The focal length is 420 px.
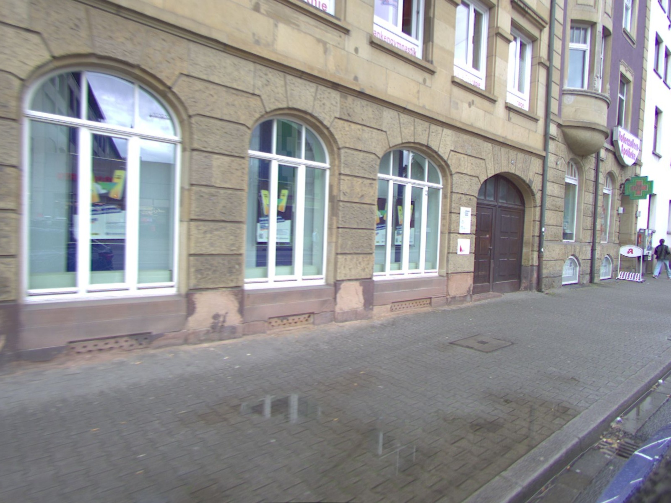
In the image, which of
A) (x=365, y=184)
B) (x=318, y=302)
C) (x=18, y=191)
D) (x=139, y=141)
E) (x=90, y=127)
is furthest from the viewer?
(x=365, y=184)

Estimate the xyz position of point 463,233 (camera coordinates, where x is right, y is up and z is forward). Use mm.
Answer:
(2582, 351, 8575)

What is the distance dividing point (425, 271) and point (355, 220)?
233cm

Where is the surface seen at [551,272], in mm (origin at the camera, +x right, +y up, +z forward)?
(5778, -538, 11526)

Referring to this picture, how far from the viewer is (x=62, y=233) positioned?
4321 millimetres

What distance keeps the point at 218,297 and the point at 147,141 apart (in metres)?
1.98

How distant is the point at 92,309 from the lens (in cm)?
399

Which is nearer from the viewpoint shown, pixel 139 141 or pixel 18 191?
pixel 18 191

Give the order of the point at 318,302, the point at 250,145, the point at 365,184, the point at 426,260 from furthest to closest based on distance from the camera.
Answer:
the point at 426,260
the point at 365,184
the point at 318,302
the point at 250,145

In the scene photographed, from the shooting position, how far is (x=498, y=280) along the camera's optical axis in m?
10.3

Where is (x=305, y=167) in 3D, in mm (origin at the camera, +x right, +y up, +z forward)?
(-480, 1267, 6472)

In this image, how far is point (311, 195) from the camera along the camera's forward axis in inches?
260

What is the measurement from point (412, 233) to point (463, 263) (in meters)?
1.23

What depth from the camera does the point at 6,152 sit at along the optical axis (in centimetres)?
345

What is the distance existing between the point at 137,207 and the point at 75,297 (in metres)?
1.08

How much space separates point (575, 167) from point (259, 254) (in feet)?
37.0

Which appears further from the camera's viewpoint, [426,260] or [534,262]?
[534,262]

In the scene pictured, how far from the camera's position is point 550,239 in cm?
1160

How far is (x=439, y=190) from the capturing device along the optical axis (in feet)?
27.8

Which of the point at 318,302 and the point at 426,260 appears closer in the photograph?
the point at 318,302

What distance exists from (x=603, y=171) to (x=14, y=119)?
15.8m

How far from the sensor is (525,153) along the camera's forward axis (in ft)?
33.5

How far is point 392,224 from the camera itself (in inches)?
290
